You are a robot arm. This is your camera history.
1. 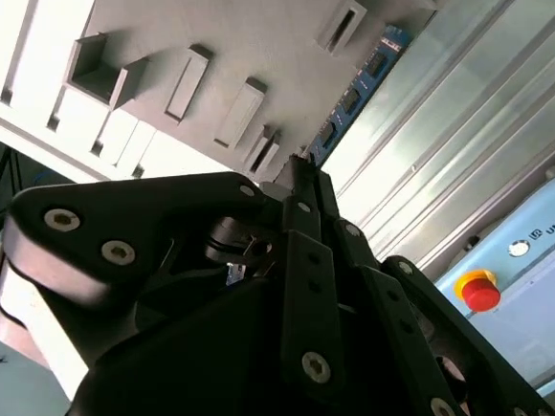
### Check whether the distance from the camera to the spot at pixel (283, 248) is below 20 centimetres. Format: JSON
{"value": true}

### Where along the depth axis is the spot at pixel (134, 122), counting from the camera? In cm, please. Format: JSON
{"value_cm": 31.8}

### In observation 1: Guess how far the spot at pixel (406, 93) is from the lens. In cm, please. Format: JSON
{"value_cm": 29.7}

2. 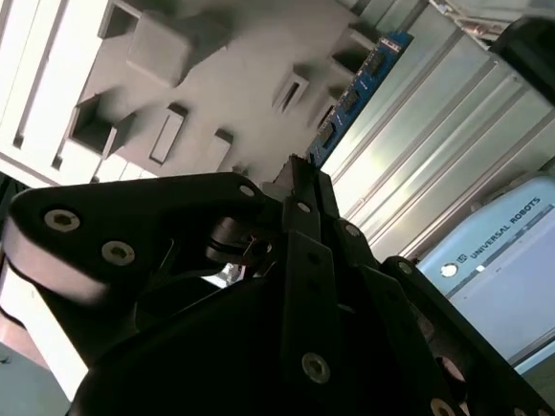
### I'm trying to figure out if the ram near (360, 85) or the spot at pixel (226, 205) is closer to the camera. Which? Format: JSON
{"value": "spot at pixel (226, 205)"}

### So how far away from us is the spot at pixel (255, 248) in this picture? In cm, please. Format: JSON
{"value_cm": 11.3}

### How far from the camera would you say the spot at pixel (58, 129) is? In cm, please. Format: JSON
{"value_cm": 36.3}

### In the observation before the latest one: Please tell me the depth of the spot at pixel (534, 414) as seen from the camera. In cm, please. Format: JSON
{"value_cm": 8.6}

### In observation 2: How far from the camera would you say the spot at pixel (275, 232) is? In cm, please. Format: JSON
{"value_cm": 11.4}

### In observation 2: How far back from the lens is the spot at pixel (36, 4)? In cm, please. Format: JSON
{"value_cm": 30.9}

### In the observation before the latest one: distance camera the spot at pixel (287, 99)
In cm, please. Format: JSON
{"value_cm": 29.6}

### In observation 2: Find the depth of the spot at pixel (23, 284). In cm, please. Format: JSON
{"value_cm": 7.3}

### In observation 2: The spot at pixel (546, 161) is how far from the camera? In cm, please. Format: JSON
{"value_cm": 35.8}

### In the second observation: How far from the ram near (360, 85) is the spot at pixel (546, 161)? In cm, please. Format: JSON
{"value_cm": 29.9}

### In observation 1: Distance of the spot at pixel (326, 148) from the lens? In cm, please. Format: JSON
{"value_cm": 16.8}

